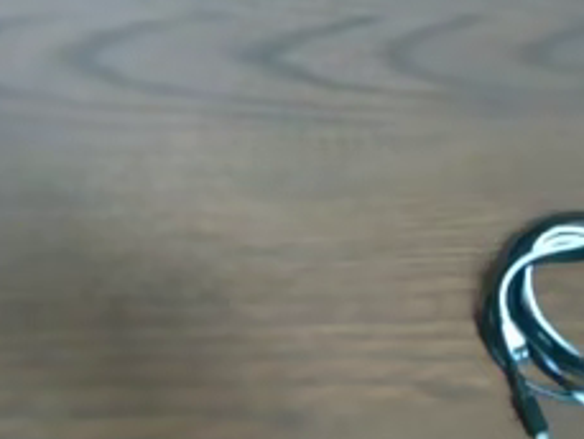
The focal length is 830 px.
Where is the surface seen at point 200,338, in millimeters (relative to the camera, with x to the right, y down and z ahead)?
(-45, 60, 425)

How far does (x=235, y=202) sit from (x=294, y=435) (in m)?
0.14

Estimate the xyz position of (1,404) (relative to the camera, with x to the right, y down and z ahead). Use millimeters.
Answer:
(-131, 85, 392)

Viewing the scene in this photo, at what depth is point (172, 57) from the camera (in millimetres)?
533

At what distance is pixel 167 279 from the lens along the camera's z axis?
0.44m

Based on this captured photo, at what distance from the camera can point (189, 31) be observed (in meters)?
0.55

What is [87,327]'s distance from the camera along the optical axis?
16.56 inches

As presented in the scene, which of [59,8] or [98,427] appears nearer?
[98,427]

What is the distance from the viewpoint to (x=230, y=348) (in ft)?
1.39

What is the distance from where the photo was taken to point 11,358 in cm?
40.6

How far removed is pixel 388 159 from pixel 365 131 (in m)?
0.03

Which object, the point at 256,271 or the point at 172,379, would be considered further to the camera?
the point at 256,271

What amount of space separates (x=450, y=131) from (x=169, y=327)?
0.742ft

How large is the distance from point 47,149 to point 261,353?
167 millimetres

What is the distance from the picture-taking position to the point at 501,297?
0.44 m

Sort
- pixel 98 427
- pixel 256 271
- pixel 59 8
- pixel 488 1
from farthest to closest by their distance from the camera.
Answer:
pixel 488 1 > pixel 59 8 > pixel 256 271 > pixel 98 427

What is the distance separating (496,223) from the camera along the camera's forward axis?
0.50m

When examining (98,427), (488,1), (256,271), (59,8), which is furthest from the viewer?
(488,1)

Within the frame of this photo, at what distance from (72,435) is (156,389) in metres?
0.04

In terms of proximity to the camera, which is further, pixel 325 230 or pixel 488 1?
pixel 488 1

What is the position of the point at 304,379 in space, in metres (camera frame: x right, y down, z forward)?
(0.007, 0.081, 0.421)

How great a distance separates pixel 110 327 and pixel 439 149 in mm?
232

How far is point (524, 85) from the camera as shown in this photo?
0.57 metres
